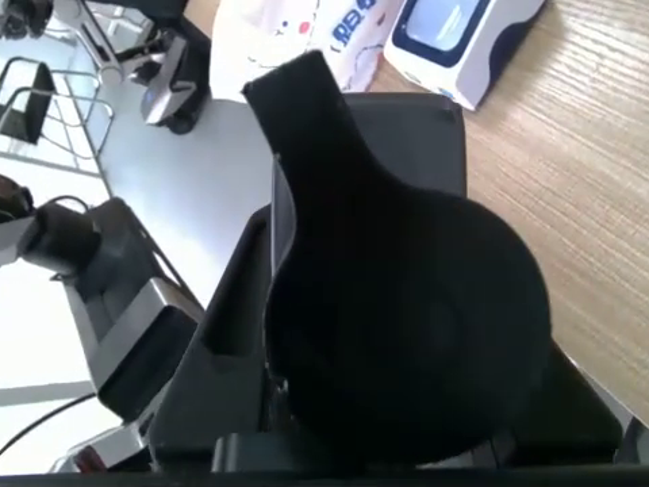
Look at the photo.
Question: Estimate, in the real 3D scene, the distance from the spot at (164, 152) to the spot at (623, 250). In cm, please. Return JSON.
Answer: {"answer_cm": 247}

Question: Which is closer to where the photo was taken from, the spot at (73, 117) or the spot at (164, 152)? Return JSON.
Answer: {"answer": "spot at (164, 152)"}

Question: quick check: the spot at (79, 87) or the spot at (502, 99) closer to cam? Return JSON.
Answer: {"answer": "spot at (502, 99)"}

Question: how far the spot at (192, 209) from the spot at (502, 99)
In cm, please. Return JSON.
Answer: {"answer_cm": 194}

